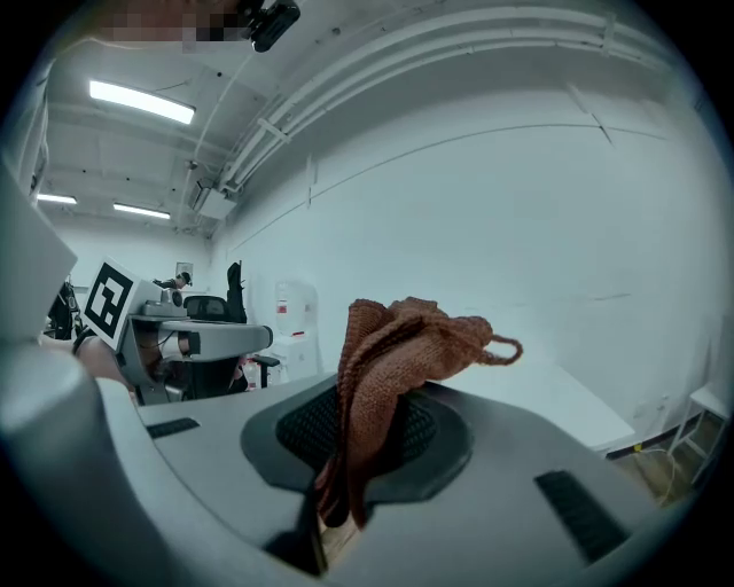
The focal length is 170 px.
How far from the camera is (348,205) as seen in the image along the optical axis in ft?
4.388

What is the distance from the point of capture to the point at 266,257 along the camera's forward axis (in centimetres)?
197.0

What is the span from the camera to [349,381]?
0.080m

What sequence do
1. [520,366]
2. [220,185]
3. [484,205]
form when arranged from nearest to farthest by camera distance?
[520,366]
[484,205]
[220,185]

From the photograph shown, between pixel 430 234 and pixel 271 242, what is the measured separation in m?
1.847

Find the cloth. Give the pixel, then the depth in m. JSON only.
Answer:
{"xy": [395, 355], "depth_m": 0.075}

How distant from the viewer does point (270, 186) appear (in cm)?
212.6

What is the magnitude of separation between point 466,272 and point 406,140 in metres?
1.110

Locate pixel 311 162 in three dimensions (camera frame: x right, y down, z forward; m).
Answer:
(-0.619, -1.446, 1.654)

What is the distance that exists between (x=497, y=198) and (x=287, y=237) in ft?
6.179

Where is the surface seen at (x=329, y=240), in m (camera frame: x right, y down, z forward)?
(-0.308, -0.421, 1.418)

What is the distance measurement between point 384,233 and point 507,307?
86.7cm

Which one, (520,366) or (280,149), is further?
(280,149)

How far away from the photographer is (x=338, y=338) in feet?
4.267

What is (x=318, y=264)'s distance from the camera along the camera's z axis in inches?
57.77

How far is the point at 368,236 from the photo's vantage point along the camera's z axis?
1216 mm

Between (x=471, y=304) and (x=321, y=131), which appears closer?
(x=471, y=304)

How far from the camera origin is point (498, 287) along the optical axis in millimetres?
775
